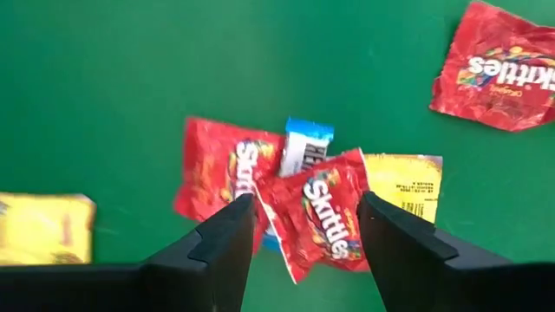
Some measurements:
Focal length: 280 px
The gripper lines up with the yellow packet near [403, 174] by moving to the right.
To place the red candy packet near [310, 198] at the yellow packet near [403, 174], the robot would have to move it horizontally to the right in the image.
